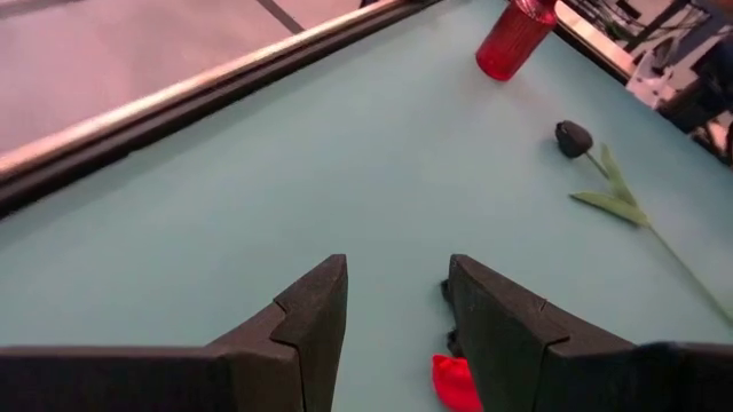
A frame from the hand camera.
left or right from the fingertips to the red vase seen at (528, 21) - Right
lateral correction for the dark tulip seen at (574, 136) - Right
Camera frame vertical offset sign from the tool axis for the red vase seen at (528, 21) - Up
